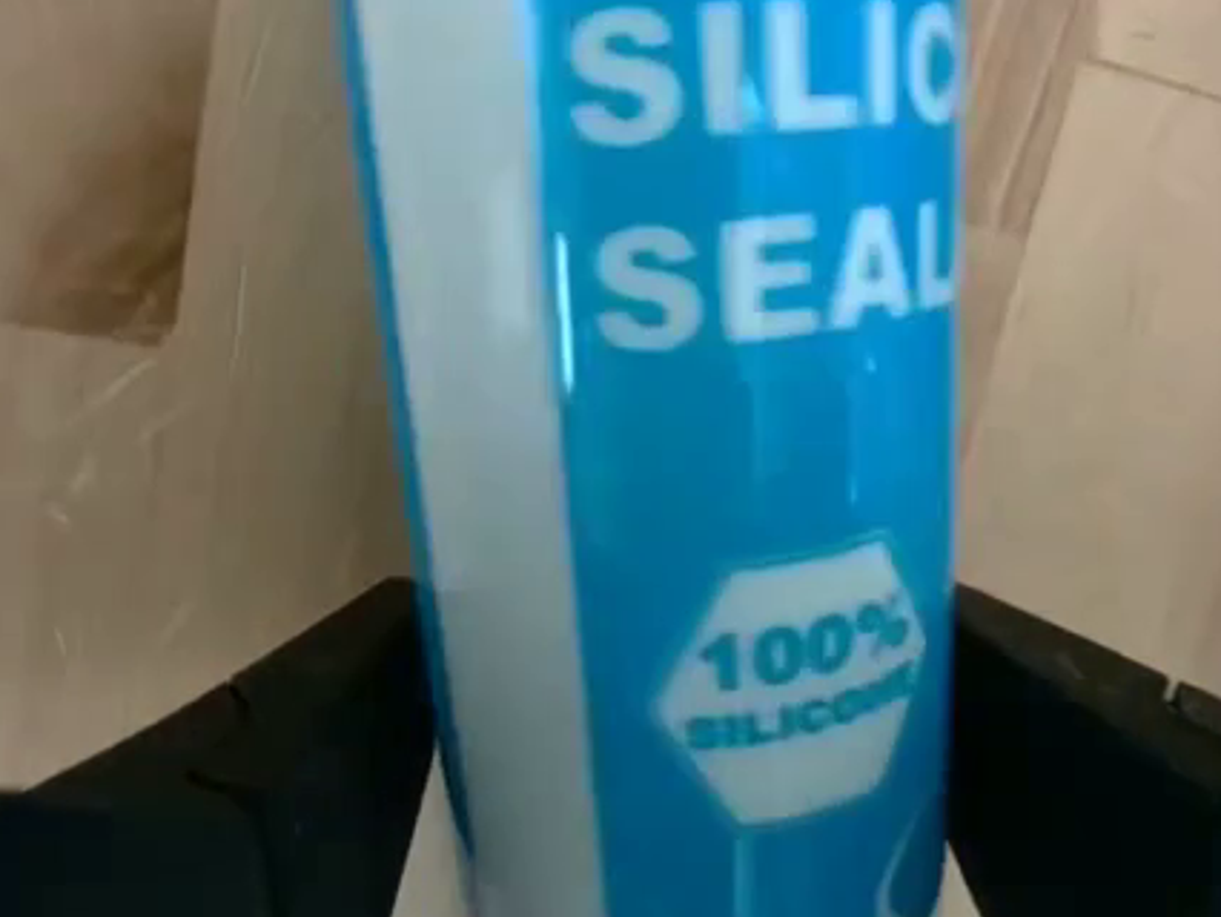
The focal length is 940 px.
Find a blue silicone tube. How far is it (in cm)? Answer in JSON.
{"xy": [654, 439], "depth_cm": 6.2}
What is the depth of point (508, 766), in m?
0.070
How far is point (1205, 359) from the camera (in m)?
0.114
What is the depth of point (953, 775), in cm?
8.9
